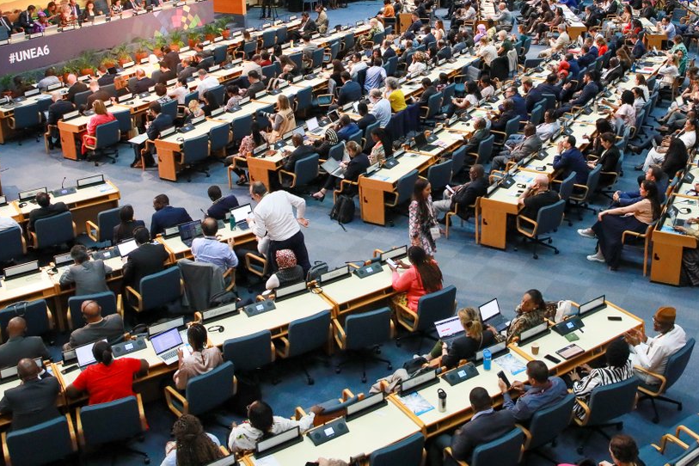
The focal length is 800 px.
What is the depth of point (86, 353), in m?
7.02
